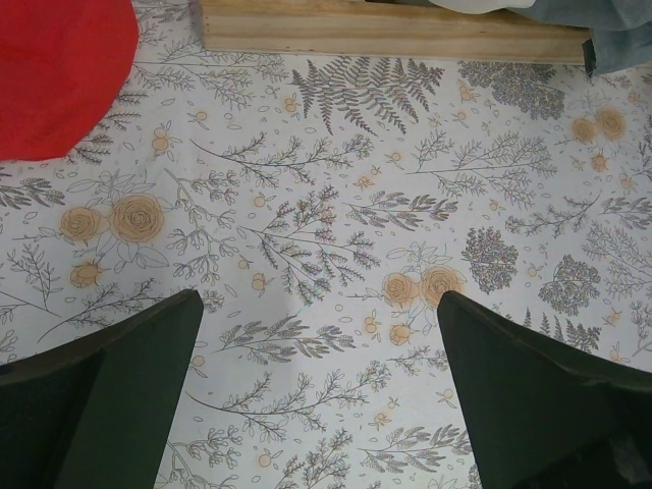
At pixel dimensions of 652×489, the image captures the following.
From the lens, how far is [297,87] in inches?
14.23

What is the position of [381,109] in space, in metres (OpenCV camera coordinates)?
(0.050, -0.134, 0.376)

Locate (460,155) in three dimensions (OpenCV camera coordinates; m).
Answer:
(0.129, -0.092, 0.385)

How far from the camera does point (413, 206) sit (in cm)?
36.3

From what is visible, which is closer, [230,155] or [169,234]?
[169,234]

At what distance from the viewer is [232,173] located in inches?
13.09

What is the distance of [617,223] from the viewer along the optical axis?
411mm

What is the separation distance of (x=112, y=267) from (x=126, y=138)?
0.348 ft

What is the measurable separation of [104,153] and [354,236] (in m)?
0.213

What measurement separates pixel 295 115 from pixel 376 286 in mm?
168

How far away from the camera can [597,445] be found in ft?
0.212

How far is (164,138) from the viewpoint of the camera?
326 millimetres

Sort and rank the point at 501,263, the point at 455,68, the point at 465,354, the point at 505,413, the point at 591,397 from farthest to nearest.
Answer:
the point at 455,68 → the point at 501,263 → the point at 465,354 → the point at 505,413 → the point at 591,397

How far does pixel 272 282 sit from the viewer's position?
1.056 ft

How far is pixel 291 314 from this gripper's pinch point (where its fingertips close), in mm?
176

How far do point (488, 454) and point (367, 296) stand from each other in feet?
0.759

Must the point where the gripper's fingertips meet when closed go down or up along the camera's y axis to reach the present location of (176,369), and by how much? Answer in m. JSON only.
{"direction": "down", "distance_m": 0.020}

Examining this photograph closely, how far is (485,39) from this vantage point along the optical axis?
378 mm

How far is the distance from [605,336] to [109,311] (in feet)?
1.454

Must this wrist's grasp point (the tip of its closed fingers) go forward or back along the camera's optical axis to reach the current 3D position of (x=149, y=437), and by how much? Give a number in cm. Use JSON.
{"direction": "back", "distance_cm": 4.2}

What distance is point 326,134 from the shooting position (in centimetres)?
35.8

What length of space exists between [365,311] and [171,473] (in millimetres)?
187

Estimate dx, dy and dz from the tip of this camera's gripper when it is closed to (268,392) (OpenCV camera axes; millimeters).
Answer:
(-43, 92, 155)

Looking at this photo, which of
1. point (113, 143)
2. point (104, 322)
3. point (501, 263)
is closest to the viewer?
point (104, 322)

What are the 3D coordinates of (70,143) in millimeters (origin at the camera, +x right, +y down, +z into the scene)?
(-199, -82, 302)

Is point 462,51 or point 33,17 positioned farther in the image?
point 462,51
